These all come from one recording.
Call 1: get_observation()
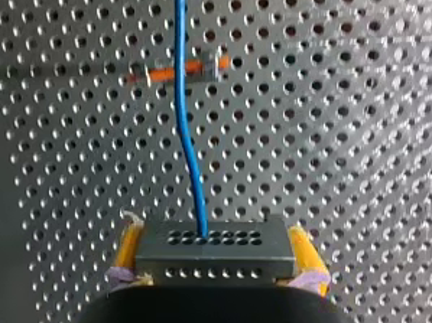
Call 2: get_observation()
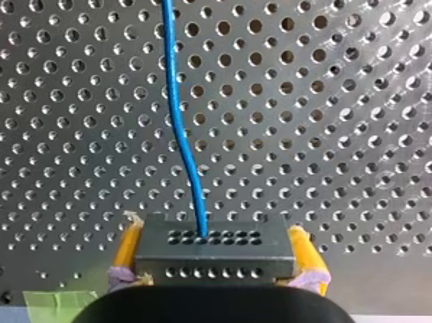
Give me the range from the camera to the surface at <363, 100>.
284 mm
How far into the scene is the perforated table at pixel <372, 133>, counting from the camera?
289 mm
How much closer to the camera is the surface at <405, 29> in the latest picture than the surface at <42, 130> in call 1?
93 mm
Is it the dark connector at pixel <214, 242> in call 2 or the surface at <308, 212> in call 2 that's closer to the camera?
the dark connector at pixel <214, 242> in call 2
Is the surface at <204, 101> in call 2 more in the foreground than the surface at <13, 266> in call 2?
yep
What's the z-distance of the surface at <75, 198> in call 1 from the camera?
365 mm
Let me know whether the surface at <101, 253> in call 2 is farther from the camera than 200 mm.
yep
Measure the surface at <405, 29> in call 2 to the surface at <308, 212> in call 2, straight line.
138 mm
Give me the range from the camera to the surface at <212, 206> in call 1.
357 mm
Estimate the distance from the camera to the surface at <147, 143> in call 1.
348 mm
